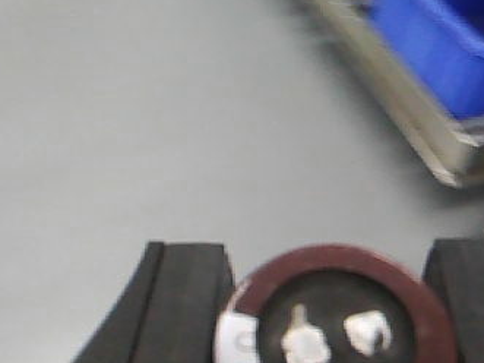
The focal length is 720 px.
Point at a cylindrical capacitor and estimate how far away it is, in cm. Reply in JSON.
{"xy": [335, 354], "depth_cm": 10.7}
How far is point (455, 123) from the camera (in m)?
1.19
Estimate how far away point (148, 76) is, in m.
1.58
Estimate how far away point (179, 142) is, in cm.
144.3
